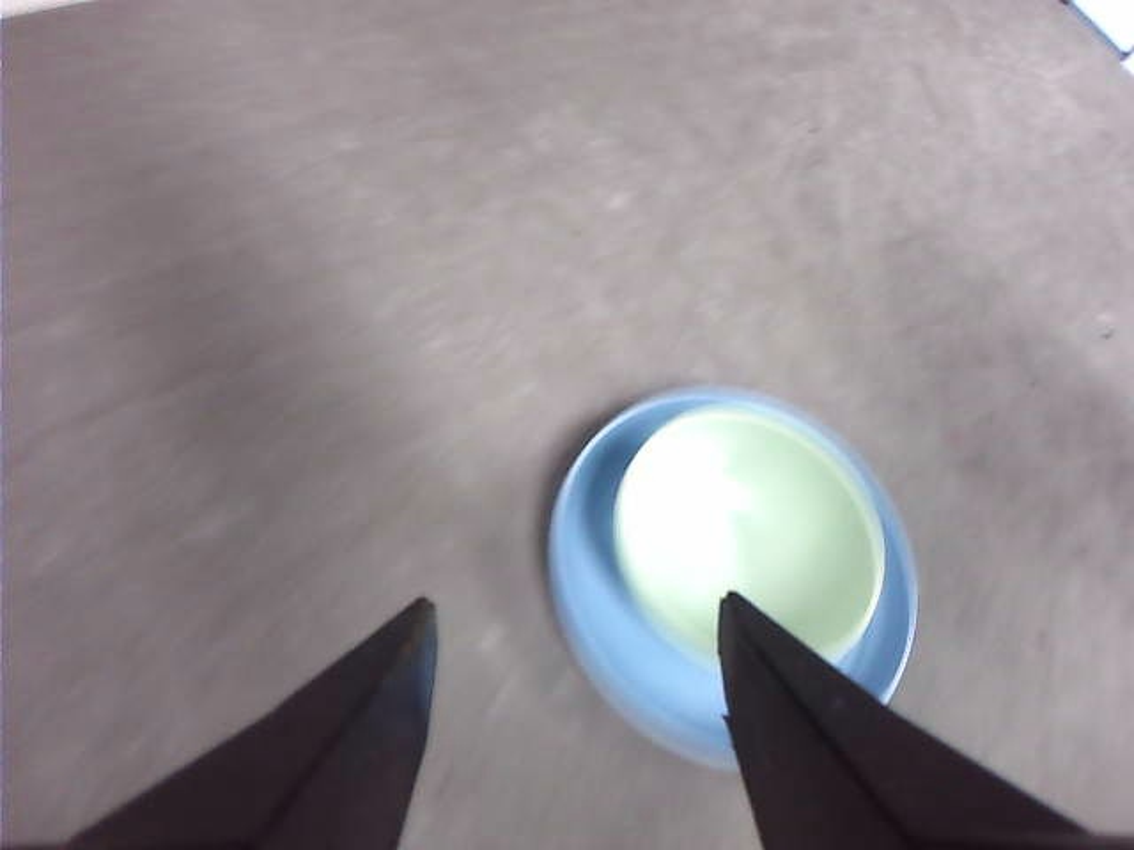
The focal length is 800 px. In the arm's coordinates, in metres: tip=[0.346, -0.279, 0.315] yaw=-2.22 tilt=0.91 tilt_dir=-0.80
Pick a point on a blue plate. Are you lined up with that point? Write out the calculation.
Blue plate: pixel (585, 569)
Spot straight below the gripper: (466, 810)
Offset right in the picture ≈ 0.052 m
Offset up in the picture ≈ 0.112 m
Picture right, in the arm's axes = (cos(yaw), sin(yaw)) = (cos(-2.22), sin(-2.22)) = (-0.605, -0.797)
Picture up, in the arm's axes = (-sin(yaw), cos(yaw)) = (0.797, -0.605)
Move = offset right · picture right + offset up · picture up = 0.052 · (-0.605, -0.797) + 0.112 · (0.797, -0.605) = (0.058, -0.109) m
Target = tip + move = (0.346, -0.279) + (0.058, -0.109) = (0.404, -0.388) m
Distance to move = √(0.058² + (-0.109)²) = 0.123 m
Lined up (within 0.02 m)? 0.123 ≥ 0.02, so no
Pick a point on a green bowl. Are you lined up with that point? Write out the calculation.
Green bowl: pixel (748, 528)
Spot straight below the gripper: (466, 810)
Offset right in the picture ≈ 0.147 m
Offset up in the picture ≈ 0.145 m
Picture right, in the arm's axes = (cos(yaw), sin(yaw)) = (cos(-2.22), sin(-2.22)) = (-0.605, -0.797)
Picture up, in the arm's axes = (-sin(yaw), cos(yaw)) = (0.797, -0.605)
Move = offset right · picture right + offset up · picture up = 0.147 · (-0.605, -0.797) + 0.145 · (0.797, -0.605) = (0.027, -0.205) m
Target = tip + move = (0.346, -0.279) + (0.027, -0.205) = (0.373, -0.484) m
Distance to move = √(0.027² + (-0.205)²) = 0.207 m
Lined up (within 0.02 m)? 0.207 ≥ 0.02, so no
